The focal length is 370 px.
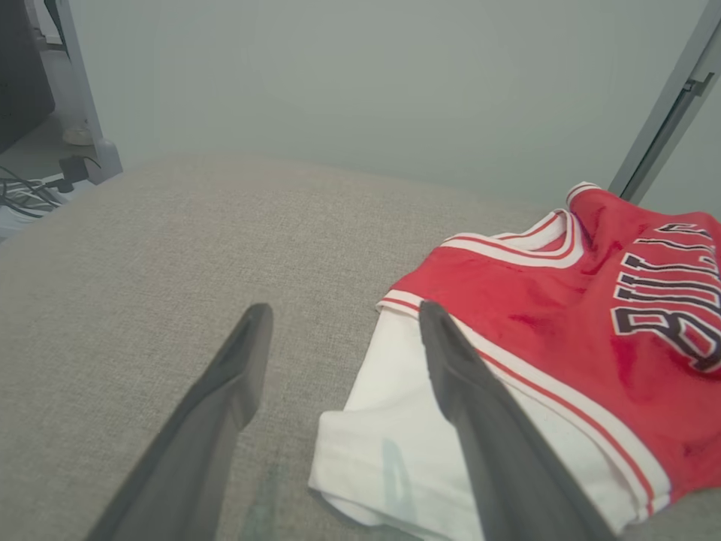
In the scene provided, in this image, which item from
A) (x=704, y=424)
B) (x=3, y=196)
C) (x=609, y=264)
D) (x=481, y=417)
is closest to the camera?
(x=481, y=417)

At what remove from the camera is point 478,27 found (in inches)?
21.81

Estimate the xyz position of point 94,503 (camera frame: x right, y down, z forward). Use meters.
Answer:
(-0.105, 0.092, 0.135)

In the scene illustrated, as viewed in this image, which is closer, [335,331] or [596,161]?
[335,331]

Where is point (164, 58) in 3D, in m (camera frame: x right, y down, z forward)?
(-0.339, -0.368, 0.635)

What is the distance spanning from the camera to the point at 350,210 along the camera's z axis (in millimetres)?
333

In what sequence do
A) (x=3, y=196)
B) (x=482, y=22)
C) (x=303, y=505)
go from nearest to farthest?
(x=303, y=505)
(x=482, y=22)
(x=3, y=196)

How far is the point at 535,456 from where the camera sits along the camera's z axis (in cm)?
5.9

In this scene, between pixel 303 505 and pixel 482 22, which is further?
pixel 482 22

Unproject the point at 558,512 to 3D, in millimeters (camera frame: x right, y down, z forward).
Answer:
(29, 35, 51)

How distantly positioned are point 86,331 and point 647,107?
2.539 feet

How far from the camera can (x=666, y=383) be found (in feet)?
0.612

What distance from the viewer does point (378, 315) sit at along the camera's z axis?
224 mm

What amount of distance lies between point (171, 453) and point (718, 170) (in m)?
0.875

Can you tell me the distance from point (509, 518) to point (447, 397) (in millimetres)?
28

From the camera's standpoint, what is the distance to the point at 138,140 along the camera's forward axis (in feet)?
2.400

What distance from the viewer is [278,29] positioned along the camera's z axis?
1.933 ft

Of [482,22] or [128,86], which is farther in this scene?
[128,86]

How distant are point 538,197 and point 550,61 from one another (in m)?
0.221

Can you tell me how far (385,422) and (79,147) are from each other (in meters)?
1.618

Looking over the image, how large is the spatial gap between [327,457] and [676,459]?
0.147 m

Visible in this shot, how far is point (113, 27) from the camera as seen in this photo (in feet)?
2.015

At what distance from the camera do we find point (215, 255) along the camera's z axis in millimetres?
257
